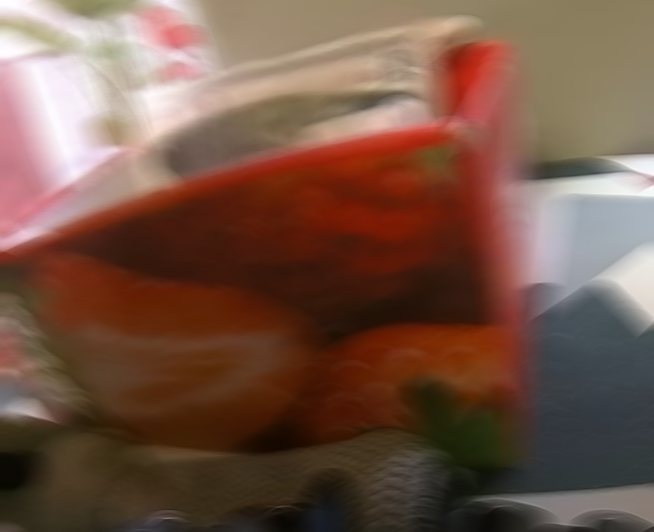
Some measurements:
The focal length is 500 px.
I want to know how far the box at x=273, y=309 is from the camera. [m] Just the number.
0.164
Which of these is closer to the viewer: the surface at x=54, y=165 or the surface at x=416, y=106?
surface at x=416, y=106
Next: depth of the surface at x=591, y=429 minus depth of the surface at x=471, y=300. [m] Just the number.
0.035
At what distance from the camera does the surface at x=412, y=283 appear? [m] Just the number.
0.141
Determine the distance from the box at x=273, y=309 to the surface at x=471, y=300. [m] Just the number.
0.063
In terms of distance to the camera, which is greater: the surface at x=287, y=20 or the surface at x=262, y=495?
surface at x=287, y=20
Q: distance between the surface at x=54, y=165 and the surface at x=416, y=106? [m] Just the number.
0.544
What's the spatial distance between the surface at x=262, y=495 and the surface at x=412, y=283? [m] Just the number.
0.076
